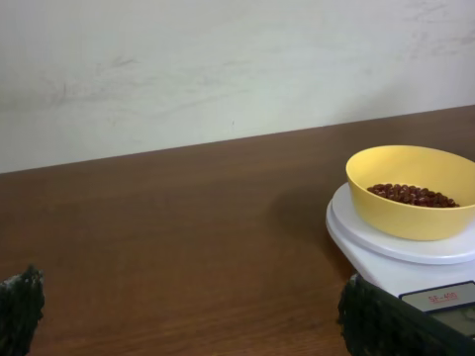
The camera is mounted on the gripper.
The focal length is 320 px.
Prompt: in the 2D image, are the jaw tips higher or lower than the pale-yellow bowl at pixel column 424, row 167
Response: lower

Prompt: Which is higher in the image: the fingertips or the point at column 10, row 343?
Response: the fingertips

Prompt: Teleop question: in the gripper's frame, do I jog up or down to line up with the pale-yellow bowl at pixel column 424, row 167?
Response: down

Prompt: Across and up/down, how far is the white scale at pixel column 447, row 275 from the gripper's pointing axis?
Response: 21.5 cm right, 12.1 cm down

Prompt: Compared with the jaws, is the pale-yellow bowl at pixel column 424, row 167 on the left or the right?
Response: right

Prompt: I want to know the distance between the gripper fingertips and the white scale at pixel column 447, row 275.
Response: 28.2 cm

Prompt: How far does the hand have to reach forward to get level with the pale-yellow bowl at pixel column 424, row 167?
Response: 24.4 cm

